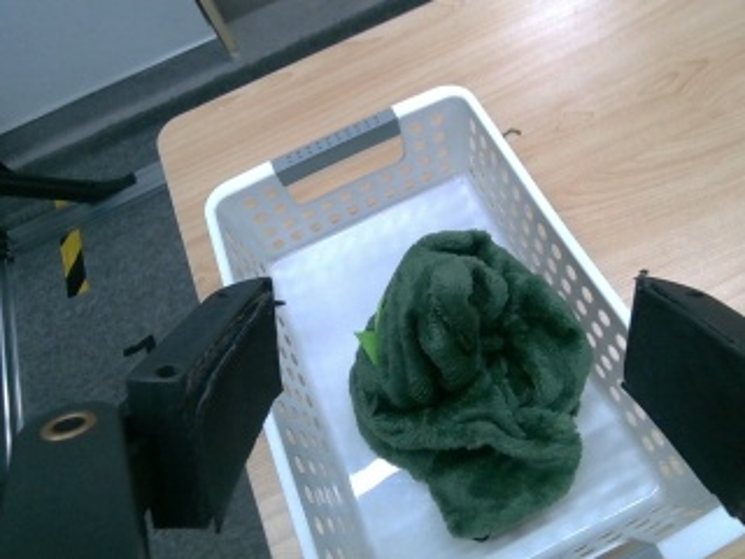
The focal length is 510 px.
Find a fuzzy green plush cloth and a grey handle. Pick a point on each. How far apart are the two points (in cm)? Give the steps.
Fuzzy green plush cloth: at (466, 378), depth ≈ 22.2 cm
Grey handle: at (369, 133), depth ≈ 30.2 cm
Offset in the image plane ≈ 13.9 cm
Depth offset = 30.2 - 22.2 = 8.0 cm
Total distance = √(offset in the image plane² + depth offset²) = √(13.9² + 8.0²) = 16.0 cm
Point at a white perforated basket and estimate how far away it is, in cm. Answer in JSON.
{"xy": [327, 245], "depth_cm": 35.5}
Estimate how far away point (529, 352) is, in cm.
24.5
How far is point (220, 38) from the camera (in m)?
1.296
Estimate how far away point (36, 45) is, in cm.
116.6
